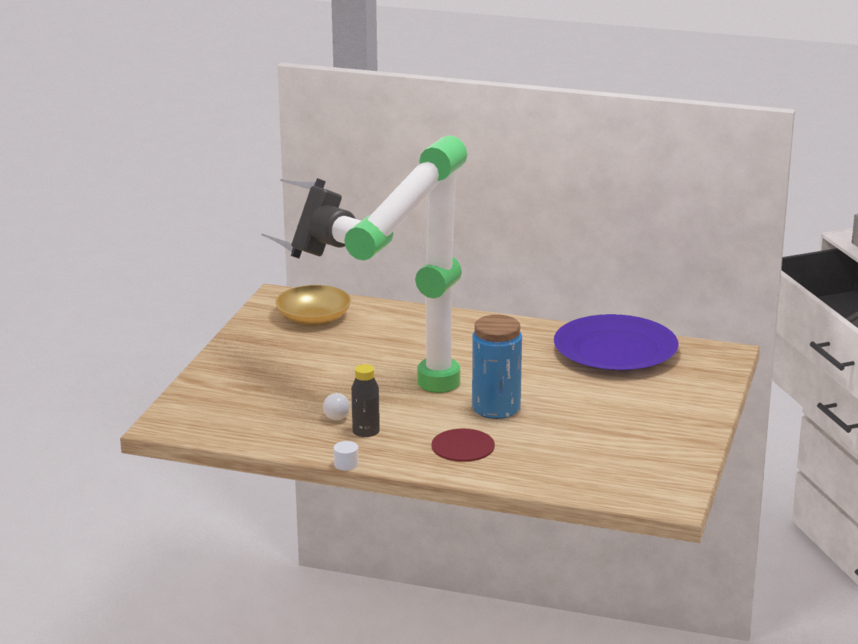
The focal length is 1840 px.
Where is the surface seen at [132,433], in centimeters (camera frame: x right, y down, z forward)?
(-46.7, 17.5, 290.4)

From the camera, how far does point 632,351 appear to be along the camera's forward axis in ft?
10.310

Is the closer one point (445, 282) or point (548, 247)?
point (445, 282)

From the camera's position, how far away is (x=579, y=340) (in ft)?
10.417

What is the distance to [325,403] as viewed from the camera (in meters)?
2.922

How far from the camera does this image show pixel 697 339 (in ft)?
10.473

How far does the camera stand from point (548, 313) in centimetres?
342.5

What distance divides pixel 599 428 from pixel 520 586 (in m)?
0.878

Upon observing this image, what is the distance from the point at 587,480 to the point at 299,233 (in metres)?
0.613

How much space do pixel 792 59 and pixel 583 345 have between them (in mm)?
4041

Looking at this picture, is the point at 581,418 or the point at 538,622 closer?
the point at 581,418

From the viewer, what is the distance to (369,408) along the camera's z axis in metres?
2.868

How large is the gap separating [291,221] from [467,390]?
65.2cm

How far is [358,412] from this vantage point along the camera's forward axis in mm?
2872

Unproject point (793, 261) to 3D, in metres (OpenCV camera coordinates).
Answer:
(0.727, -0.121, 3.679)

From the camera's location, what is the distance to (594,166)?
3.274 metres

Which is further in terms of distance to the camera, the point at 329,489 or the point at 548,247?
the point at 329,489
